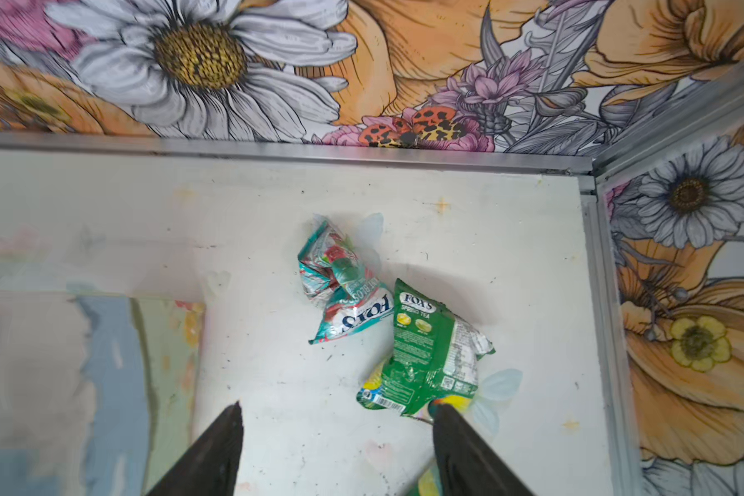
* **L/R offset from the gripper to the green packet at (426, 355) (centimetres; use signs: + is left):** -10
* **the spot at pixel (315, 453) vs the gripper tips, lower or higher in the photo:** lower
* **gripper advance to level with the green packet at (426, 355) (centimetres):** 17
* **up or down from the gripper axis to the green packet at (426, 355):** down
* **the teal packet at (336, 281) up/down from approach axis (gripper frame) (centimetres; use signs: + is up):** -8
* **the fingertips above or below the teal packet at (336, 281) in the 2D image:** below
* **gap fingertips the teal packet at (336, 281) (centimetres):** 23
